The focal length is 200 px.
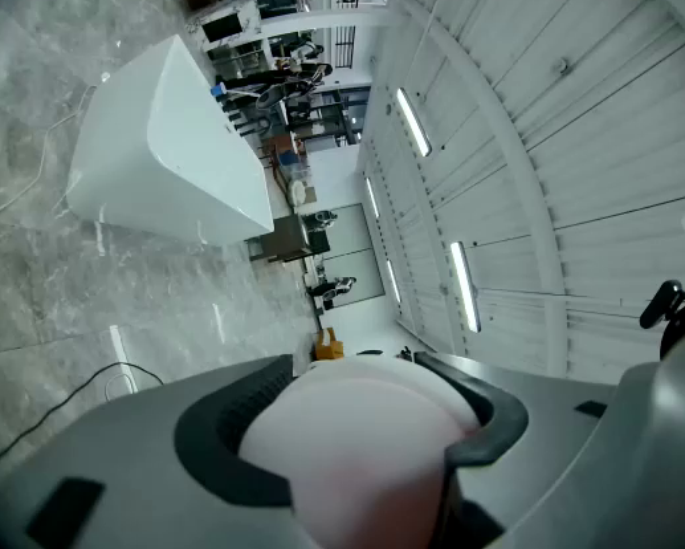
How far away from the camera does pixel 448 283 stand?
3.082m

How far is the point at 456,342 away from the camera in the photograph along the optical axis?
310.9cm

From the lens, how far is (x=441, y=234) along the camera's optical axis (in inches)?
118.67

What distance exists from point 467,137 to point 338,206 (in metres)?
3.936

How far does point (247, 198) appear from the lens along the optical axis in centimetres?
127.9

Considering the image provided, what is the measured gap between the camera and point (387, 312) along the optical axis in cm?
553.2

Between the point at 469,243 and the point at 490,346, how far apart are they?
5.052ft

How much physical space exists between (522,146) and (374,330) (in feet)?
16.973

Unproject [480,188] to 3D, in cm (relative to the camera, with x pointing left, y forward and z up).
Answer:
(-158.5, 188.8, 96.6)

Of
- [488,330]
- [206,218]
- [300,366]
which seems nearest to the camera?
[206,218]

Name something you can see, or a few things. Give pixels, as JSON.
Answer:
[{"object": "bathtub", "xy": [162, 142]}]

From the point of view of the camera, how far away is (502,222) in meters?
1.725

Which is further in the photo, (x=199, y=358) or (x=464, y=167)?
(x=464, y=167)

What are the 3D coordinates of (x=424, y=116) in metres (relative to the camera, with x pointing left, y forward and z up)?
(-1.217, 2.327, 2.356)

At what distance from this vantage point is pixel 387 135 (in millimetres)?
3711

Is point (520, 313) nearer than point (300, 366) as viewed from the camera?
Yes

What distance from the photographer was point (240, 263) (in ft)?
7.151

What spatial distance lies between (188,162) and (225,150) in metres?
0.505
